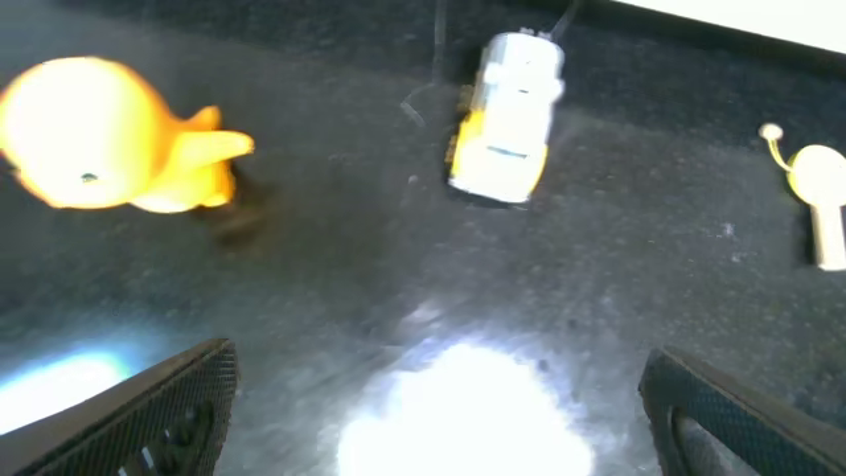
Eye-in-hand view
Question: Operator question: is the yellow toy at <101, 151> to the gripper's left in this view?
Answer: Yes.

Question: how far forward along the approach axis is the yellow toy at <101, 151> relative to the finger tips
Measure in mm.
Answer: 107

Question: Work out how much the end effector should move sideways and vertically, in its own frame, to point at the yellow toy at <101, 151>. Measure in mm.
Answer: left 147 and up 25

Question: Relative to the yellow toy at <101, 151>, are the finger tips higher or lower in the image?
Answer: Lower.

